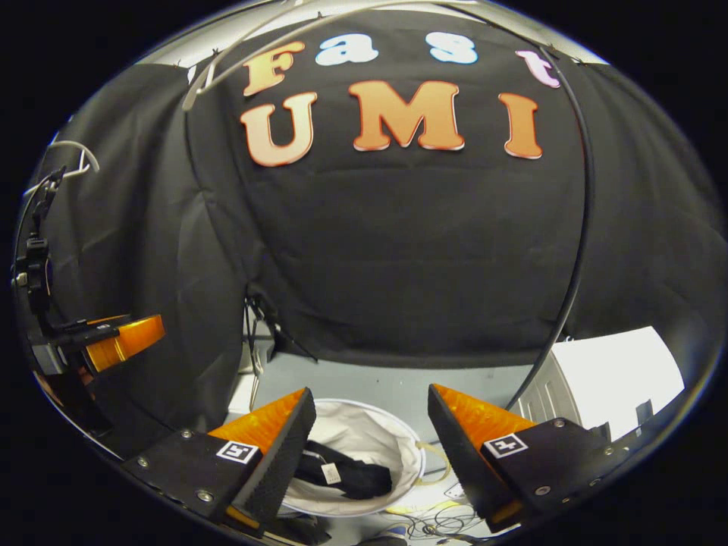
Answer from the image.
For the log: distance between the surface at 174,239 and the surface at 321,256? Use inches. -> About 25 inches.
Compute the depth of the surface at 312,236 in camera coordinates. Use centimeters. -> About 91 centimeters.
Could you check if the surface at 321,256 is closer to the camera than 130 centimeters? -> Yes.
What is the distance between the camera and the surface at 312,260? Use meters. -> About 0.94 meters.
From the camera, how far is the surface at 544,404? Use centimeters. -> About 38 centimeters.
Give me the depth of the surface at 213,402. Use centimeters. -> About 81 centimeters.
